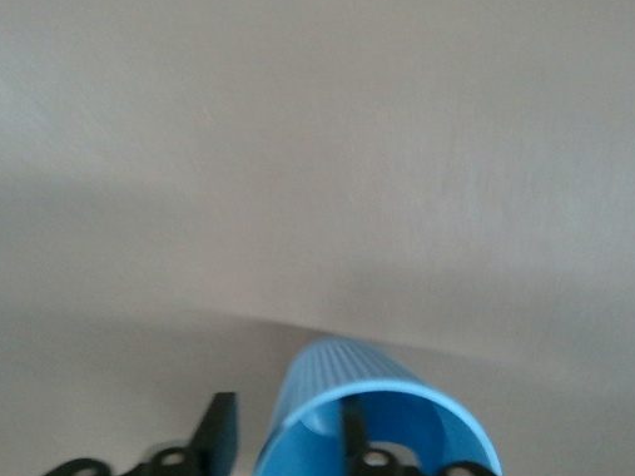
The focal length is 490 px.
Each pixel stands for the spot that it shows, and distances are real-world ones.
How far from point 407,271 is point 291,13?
13.9 centimetres

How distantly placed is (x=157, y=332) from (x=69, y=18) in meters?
0.157

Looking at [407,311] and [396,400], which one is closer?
[396,400]

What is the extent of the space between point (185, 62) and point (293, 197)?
8.3 cm

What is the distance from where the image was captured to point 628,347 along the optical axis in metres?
0.258

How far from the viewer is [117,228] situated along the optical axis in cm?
24.0

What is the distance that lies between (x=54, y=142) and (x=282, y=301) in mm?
136

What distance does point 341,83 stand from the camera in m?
0.242

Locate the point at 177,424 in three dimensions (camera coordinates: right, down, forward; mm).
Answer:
(-74, 98, 250)

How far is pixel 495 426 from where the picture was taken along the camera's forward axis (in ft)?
0.844

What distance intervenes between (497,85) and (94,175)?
0.669 ft

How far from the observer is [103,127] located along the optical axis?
0.775 feet

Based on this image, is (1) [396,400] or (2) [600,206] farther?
(2) [600,206]

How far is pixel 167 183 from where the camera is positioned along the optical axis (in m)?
0.240

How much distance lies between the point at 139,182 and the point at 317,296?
0.105 meters

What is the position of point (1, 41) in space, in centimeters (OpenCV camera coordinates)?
(-14.9, -9.2, 23.0)

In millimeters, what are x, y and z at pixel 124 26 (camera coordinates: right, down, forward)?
(-92, -100, 233)

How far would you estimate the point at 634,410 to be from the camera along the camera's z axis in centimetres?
26.1

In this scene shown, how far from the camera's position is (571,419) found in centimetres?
25.9

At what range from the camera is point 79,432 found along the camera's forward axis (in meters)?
0.247
